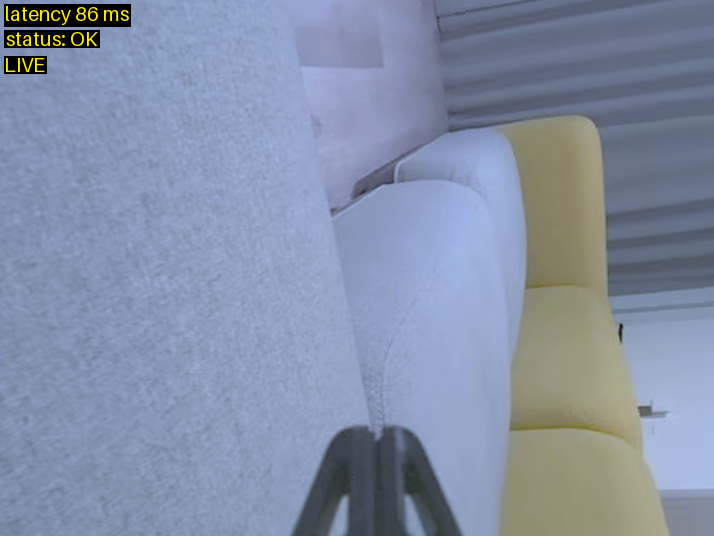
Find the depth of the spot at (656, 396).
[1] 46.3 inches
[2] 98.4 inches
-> [2] 98.4 inches
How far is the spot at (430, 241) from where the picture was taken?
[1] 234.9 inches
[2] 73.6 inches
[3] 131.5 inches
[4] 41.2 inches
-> [4] 41.2 inches
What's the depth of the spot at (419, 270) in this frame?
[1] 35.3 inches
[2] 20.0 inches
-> [1] 35.3 inches
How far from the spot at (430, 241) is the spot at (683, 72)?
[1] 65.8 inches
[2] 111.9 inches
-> [2] 111.9 inches
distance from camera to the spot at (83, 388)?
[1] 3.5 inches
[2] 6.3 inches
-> [2] 6.3 inches
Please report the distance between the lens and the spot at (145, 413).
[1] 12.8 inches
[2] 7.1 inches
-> [2] 7.1 inches
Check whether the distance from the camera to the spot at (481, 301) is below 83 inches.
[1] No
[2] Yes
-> [2] Yes
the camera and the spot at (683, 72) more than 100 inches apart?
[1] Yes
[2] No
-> [1] Yes
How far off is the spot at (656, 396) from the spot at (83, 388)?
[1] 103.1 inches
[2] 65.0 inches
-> [1] 103.1 inches
